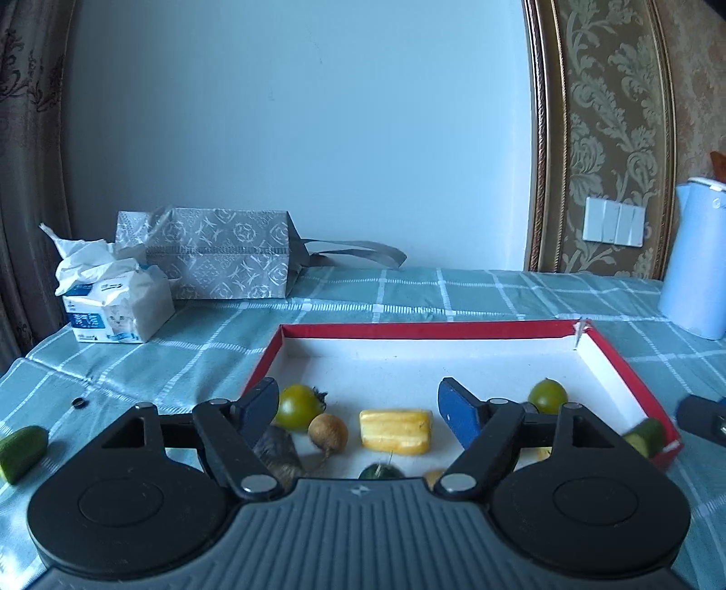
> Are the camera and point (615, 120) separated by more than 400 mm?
Yes.
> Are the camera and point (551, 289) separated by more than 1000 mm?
No.
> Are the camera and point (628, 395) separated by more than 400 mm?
No.
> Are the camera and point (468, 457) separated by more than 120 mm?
No.
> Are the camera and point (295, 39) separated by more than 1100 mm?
No.
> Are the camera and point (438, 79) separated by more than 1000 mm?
No.
